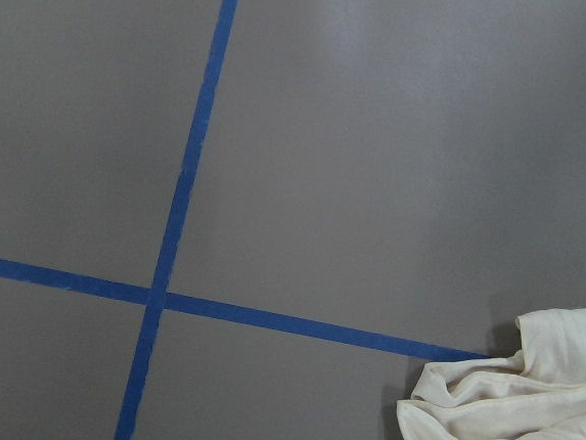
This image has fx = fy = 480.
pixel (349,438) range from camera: 29.0 centimeters
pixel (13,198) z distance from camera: 27.6 centimeters
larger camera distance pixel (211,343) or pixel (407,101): Pixel (407,101)
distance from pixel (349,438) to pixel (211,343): 10.3 centimeters
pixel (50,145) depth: 28.5 centimeters
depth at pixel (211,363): 28.2 centimeters
